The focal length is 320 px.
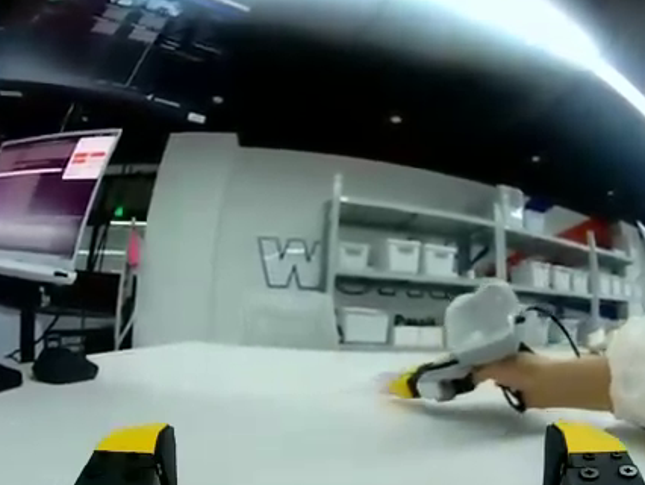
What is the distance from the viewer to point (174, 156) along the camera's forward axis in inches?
115.52

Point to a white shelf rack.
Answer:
[451,281]

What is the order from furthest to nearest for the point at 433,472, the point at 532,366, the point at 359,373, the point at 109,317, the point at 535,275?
1. the point at 535,275
2. the point at 109,317
3. the point at 359,373
4. the point at 532,366
5. the point at 433,472

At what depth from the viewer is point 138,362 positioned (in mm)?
511

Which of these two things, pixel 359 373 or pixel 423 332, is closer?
pixel 359 373

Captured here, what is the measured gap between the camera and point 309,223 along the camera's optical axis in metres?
3.190

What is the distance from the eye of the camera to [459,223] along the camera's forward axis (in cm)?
277.2

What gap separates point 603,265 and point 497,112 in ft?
8.926

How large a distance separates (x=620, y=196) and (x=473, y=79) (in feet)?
10.712

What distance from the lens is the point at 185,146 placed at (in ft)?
9.792

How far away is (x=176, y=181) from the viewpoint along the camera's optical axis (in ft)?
9.406

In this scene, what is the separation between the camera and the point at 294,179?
3.302 meters

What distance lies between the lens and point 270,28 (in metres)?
2.162

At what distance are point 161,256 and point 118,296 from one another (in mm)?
530

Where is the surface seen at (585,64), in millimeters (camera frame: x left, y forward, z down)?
(-2123, 1726, -1668)

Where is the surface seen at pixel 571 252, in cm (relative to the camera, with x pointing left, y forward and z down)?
(-299.7, 304.4, 0.5)

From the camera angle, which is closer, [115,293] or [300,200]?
[115,293]

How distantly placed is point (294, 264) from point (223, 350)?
2148 millimetres
